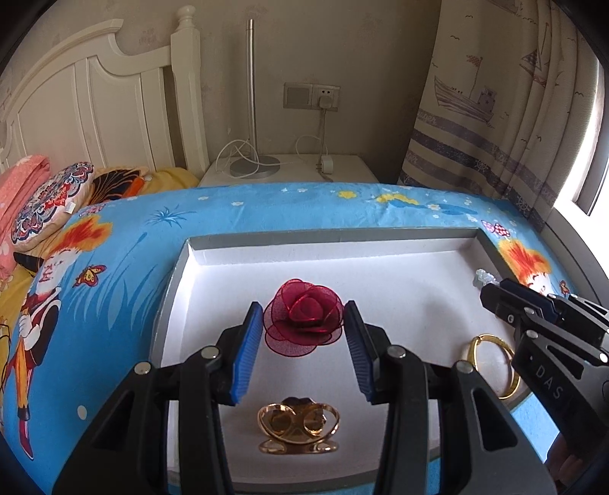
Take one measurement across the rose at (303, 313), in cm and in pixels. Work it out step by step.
Real size ~ 3.9 cm
Edge pixels: (303, 281), (303, 355)
Size in the image = 355 - 281 = 74 px
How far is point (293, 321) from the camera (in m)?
0.108
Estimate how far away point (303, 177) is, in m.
0.626
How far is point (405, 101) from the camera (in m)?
0.642
